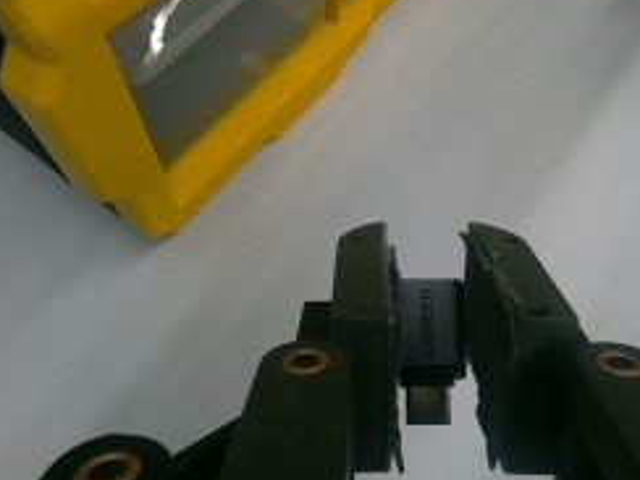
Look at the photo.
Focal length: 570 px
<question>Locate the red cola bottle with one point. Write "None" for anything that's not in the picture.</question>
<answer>None</answer>
<question>Range to the small black adapter? Answer in mm. Write "None" for anything that's not in the picture.</question>
<answer>97 millimeters</answer>
